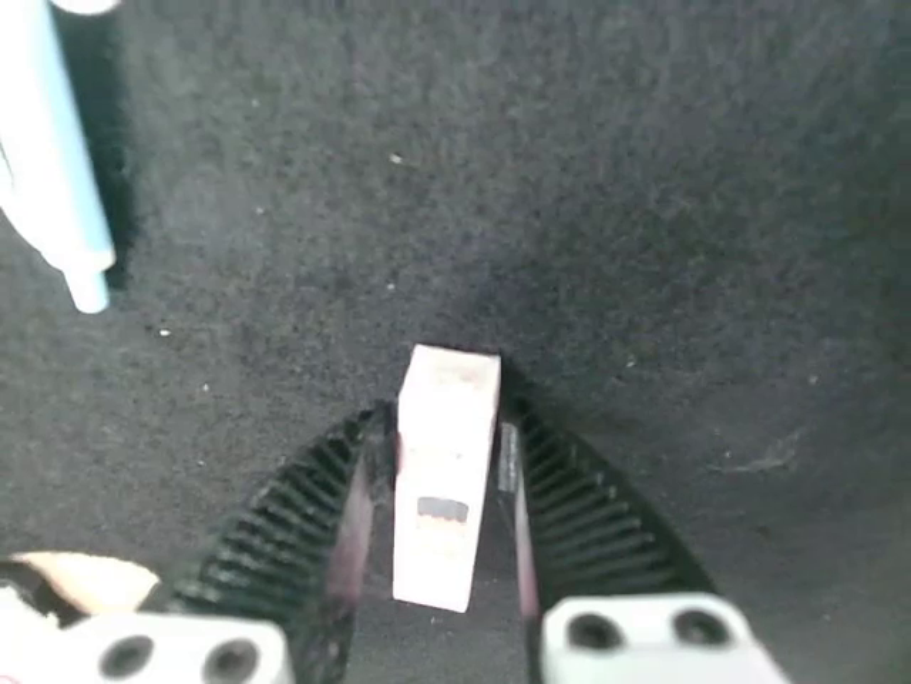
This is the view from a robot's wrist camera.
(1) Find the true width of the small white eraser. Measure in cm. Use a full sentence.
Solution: The physical width of the small white eraser comes out to 1.7 cm.
